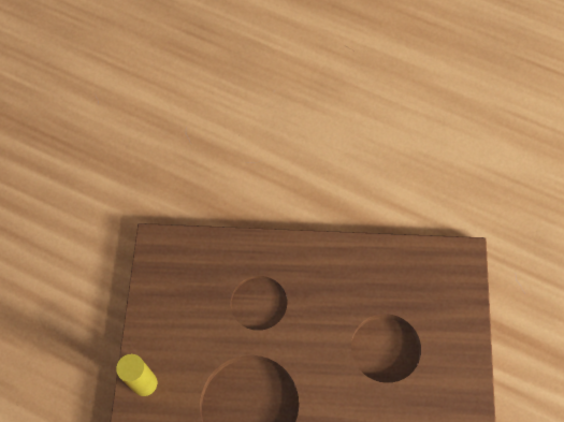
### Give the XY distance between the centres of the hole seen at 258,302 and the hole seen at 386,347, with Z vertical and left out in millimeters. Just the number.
57

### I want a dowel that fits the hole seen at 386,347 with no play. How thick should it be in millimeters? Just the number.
29

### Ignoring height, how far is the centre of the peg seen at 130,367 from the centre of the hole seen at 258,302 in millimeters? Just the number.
57

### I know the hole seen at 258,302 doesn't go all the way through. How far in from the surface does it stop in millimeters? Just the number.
3

